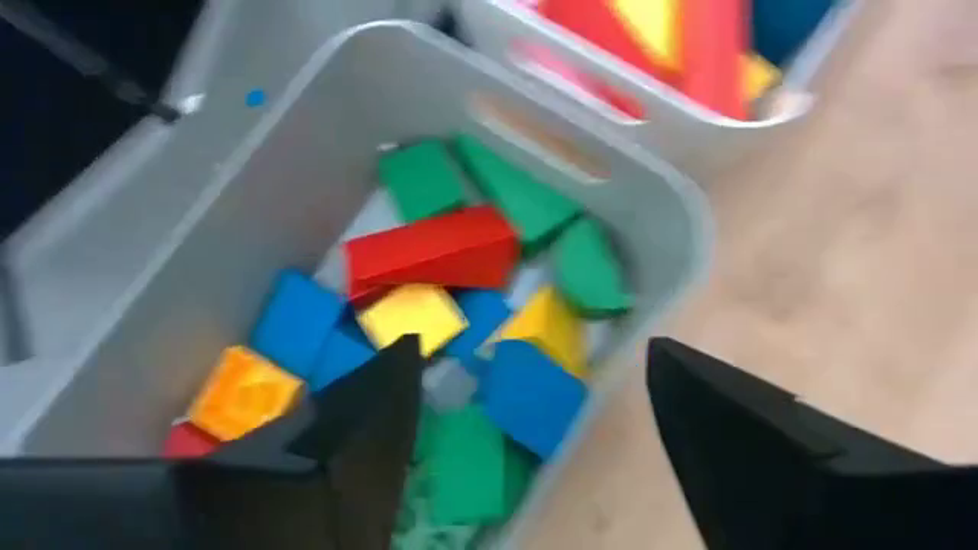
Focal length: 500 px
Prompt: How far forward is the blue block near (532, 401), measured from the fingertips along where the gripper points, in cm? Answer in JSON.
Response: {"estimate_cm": 4.6}

